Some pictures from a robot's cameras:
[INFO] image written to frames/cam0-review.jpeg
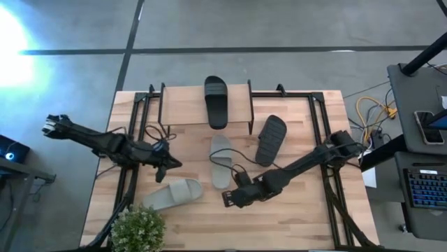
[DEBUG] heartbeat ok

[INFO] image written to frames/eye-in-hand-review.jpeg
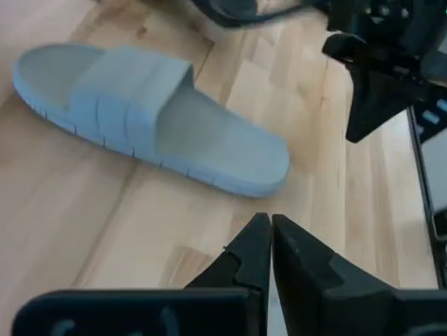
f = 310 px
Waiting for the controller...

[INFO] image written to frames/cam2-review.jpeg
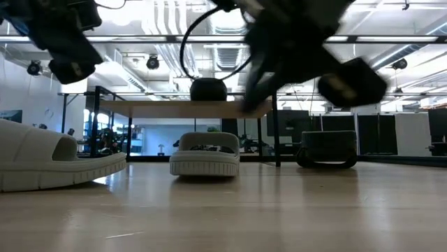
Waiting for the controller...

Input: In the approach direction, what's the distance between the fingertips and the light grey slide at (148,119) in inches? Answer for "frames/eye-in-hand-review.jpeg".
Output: 6.1
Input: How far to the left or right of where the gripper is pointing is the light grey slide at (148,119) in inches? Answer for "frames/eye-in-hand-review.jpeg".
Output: 3.5 left
